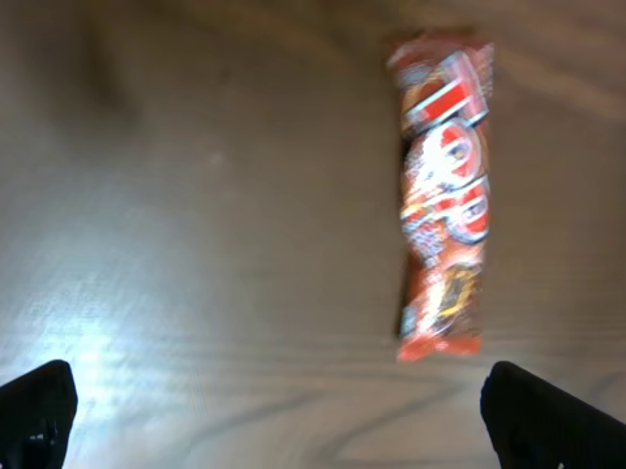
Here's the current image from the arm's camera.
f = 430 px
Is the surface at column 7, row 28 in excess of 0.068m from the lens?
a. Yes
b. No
a
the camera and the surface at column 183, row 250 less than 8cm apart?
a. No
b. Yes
a
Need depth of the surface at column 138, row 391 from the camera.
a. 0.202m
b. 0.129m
a
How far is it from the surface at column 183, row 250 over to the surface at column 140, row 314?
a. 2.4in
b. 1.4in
b
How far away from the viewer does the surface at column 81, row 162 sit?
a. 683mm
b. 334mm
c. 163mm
c
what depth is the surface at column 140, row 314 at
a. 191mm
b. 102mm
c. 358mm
a
